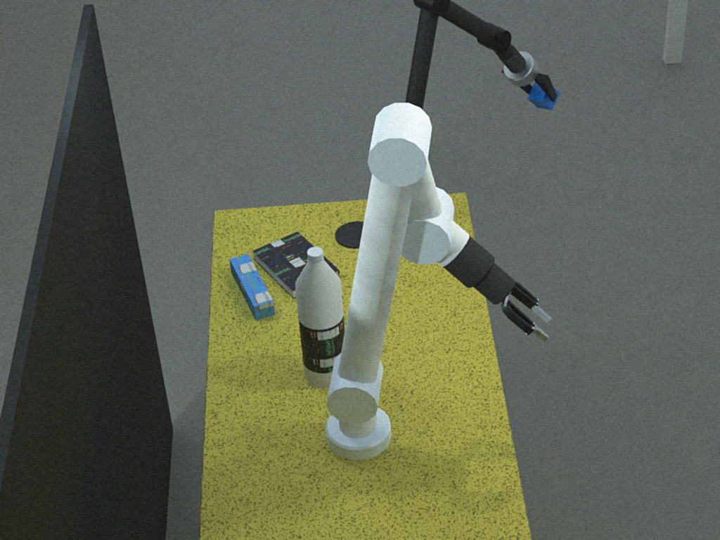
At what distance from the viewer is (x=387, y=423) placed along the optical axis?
2716 mm

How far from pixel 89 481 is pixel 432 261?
2.417ft

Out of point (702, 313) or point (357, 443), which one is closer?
point (357, 443)

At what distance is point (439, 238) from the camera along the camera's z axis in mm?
2414

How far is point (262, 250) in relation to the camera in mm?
3170

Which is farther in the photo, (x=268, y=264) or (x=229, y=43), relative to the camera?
(x=229, y=43)

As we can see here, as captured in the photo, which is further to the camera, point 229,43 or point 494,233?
point 229,43

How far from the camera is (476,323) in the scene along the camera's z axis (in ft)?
9.77

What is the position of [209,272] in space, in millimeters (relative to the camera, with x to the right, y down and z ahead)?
(-452, 7, 4297)

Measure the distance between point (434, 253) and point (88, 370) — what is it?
69.5cm

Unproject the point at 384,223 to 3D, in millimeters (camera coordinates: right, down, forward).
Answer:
(41, -76, 2362)

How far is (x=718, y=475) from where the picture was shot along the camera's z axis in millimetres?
3564

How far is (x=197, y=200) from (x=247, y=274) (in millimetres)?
1551

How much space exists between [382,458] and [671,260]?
1.81 m

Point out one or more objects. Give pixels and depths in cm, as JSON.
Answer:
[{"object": "cube", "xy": [541, 98], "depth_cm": 336.1}, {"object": "bottle", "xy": [319, 318], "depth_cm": 273.5}]

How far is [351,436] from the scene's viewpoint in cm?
268.8

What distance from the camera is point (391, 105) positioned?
2.31 meters

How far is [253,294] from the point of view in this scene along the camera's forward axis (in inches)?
119.17
